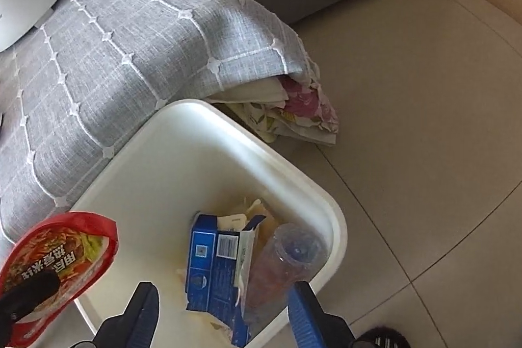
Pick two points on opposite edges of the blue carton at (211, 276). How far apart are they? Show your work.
Actual size ≈ 6.8 cm
Edge pixels: (186, 274), (247, 281)
Size in pixels = √((247 − 186)² + (281 − 274)²) = 61 px
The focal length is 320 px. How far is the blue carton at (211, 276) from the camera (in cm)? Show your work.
Depth = focal length × actual size / size in pixels = 320 × 6.8 / 61 = 35.7 cm
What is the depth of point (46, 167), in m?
0.263
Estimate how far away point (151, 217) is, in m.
0.388
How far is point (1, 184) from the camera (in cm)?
29.1
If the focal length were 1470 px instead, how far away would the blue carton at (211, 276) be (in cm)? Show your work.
Depth = focal length × actual size / size in pixels = 1470 × 6.8 / 61 = 163.9 cm
